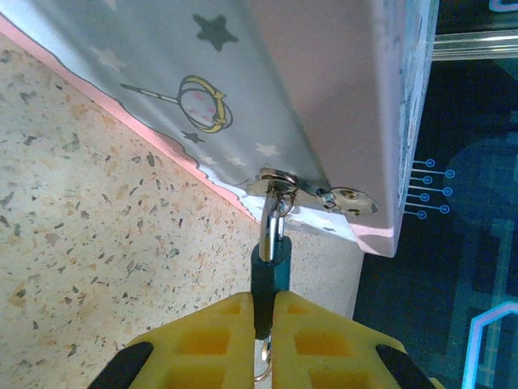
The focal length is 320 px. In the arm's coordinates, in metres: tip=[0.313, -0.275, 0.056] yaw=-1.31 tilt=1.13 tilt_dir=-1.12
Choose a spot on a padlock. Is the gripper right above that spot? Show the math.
Padlock: at (269, 263)
Where the gripper would land: (149, 273)
Offset right in the picture ~ -0.001 m
Offset up in the picture ~ 0.017 m
Picture right, in the arm's axes = (cos(yaw), sin(yaw)) = (cos(-1.31), sin(-1.31)) = (0.258, -0.966)
Picture up, in the arm's axes = (-sin(yaw), cos(yaw)) = (0.966, 0.258)
Move = offset right * picture right + offset up * picture up = -0.001 * (0.258, -0.966) + 0.017 * (0.966, 0.258) = (0.016, 0.005) m
Target = tip + move = (0.313, -0.275) + (0.016, 0.005) = (0.329, -0.270) m
Distance to move = sqrt(0.016**2 + 0.005**2) = 0.017 m
Lined up (within 0.02 m)? 0.017 < 0.02, so yes
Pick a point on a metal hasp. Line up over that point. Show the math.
Metal hasp: at (278, 181)
Where the gripper would land: (149, 273)
Offset right in the picture ~ 0.004 m
Offset up in the picture ~ 0.039 m
Picture right, in the arm's axes = (cos(yaw), sin(yaw)) = (cos(-1.31), sin(-1.31)) = (0.258, -0.966)
Picture up, in the arm's axes = (-sin(yaw), cos(yaw)) = (0.966, 0.258)
Move = offset right * picture right + offset up * picture up = 0.004 * (0.258, -0.966) + 0.039 * (0.966, 0.258) = (0.039, 0.006) m
Target = tip + move = (0.313, -0.275) + (0.039, 0.006) = (0.352, -0.269) m
Distance to move = sqrt(0.039**2 + 0.006**2) = 0.039 m
Lined up before moving (within 0.02 m)? 0.039 >= 0.02, so no
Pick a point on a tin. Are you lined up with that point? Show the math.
Tin: at (324, 81)
Where the gripper would land: (149, 273)
Offset right in the picture ~ -0.026 m (measured in the arm's xy plane; from this camera angle, the point appears right of the landing spot)
Offset up in the picture ~ 0.063 m
Picture right, in the arm's axes = (cos(yaw), sin(yaw)) = (cos(-1.31), sin(-1.31)) = (0.258, -0.966)
Picture up, in the arm's axes = (-sin(yaw), cos(yaw)) = (0.966, 0.258)
Move = offset right * picture right + offset up * picture up = -0.026 * (0.258, -0.966) + 0.063 * (0.966, 0.258) = (0.054, 0.041) m
Target = tip + move = (0.313, -0.275) + (0.054, 0.041) = (0.367, -0.234) m
Distance to move = sqrt(0.054**2 + 0.041**2) = 0.068 m
Lined up (within 0.02 m)? 0.068 >= 0.02, so no
